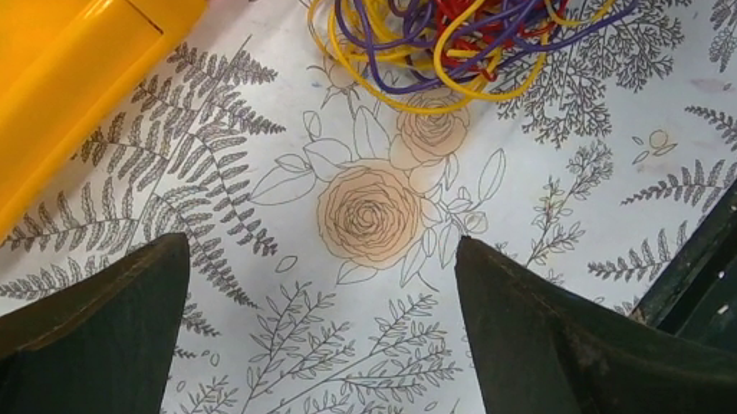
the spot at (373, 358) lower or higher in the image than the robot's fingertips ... lower
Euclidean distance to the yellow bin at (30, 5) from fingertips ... 13 centimeters
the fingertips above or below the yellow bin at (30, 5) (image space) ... below
